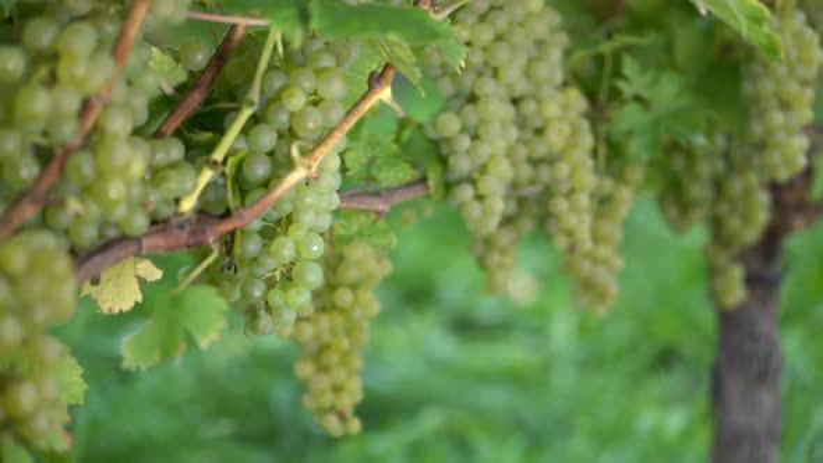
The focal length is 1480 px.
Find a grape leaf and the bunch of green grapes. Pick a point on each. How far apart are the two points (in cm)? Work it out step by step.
Grape leaf: pixel (176, 325), depth ~ 76.7 cm
Bunch of green grapes: pixel (261, 163), depth ~ 78.4 cm
Difference across the image ~ 9.4 cm
Depth difference = 78.4 - 76.7 = 1.7 cm
Straight-line distance = sqrt(difference across the image**2 + depth difference**2) = sqrt(9.4**2 + 1.7**2) = 9.6 cm
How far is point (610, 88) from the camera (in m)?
1.162
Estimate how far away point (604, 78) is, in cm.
114.1
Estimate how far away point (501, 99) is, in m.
1.011
